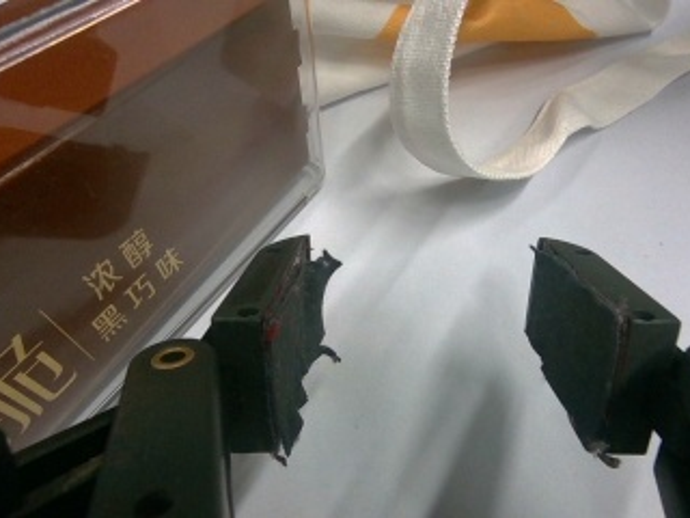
the spot at (352, 447) distance from viewpoint = 10.8 centimeters
nearer item, the spot at (669, 210) vs the chocolate box at (106, 195) = the chocolate box at (106, 195)
the spot at (484, 411) distance to camera = 11.1 centimeters
viewer distance to the spot at (330, 372) = 11.9 centimeters
the spot at (484, 411) distance from the chocolate box at (106, 195) = 9.4 centimeters
the spot at (186, 197) camera distance = 10.9 centimeters
